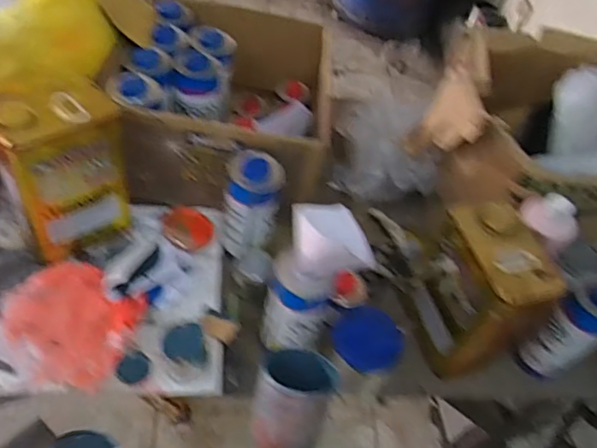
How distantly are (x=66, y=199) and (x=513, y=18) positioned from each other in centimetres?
227.6

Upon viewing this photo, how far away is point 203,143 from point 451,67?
0.479 meters

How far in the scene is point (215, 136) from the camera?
0.882 metres

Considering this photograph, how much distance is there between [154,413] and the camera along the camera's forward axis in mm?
1402

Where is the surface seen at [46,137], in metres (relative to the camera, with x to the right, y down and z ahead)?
(-0.349, -0.120, 0.745)

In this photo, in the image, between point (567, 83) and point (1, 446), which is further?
point (1, 446)

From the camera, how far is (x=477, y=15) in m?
2.548

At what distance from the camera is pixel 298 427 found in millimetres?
530

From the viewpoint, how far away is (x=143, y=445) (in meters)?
1.372

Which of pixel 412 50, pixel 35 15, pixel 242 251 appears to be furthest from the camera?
pixel 412 50

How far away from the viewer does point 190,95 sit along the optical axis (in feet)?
3.202

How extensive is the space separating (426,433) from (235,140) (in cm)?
109.3

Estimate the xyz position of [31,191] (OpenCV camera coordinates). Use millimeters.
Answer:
(-377, -45, 758)

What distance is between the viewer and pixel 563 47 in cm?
110.1

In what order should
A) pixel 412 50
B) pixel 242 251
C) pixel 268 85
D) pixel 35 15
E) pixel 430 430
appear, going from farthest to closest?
pixel 412 50, pixel 430 430, pixel 268 85, pixel 242 251, pixel 35 15

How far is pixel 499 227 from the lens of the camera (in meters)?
0.776

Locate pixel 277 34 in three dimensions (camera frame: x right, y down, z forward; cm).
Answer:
(-4.5, -40.6, 115.2)

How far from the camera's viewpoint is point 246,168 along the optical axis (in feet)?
2.770

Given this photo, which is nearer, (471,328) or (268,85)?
(471,328)

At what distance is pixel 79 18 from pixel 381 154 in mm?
558

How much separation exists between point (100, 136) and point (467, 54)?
2.263 feet

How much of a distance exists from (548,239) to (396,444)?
35.06 inches
